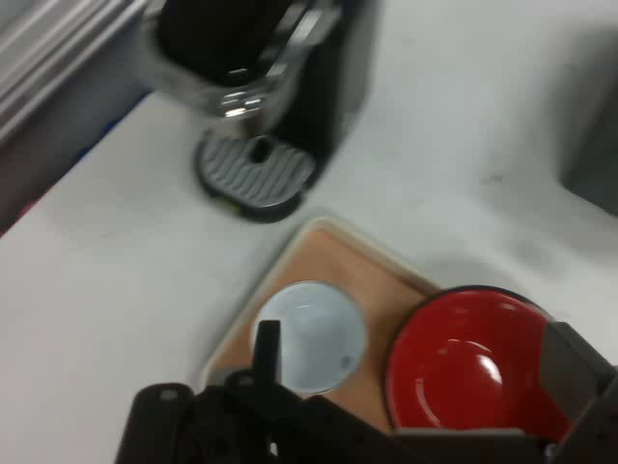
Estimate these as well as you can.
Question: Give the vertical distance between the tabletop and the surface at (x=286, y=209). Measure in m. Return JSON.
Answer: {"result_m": 0.018}

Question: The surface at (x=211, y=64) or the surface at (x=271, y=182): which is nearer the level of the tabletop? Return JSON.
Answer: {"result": "surface at (x=271, y=182)"}

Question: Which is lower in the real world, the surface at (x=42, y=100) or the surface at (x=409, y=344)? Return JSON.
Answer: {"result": "surface at (x=42, y=100)"}

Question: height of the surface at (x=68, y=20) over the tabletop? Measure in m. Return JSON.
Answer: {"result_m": 0.031}

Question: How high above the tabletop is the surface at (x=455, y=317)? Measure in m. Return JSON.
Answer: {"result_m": 0.042}

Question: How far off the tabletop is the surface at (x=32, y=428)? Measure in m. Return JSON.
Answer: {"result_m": 0.000}

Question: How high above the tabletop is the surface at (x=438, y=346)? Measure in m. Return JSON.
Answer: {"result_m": 0.022}

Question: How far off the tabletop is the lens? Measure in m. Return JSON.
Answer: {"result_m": 0.525}

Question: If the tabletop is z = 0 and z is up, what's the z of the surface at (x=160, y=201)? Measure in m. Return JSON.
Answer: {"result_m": 0.000}

